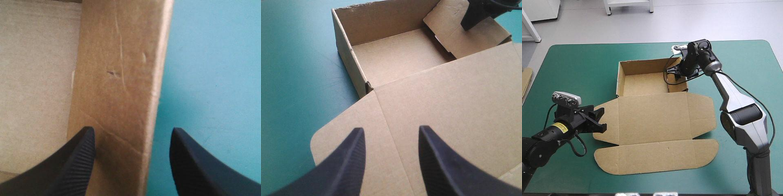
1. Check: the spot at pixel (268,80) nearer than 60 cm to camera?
Yes.
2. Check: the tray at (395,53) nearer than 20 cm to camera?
No.
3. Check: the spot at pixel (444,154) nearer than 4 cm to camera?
No.
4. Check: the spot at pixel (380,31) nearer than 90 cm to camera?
Yes.
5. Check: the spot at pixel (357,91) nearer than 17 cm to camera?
No.
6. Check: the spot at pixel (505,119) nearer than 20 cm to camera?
No.
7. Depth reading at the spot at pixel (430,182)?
~9.5 cm.
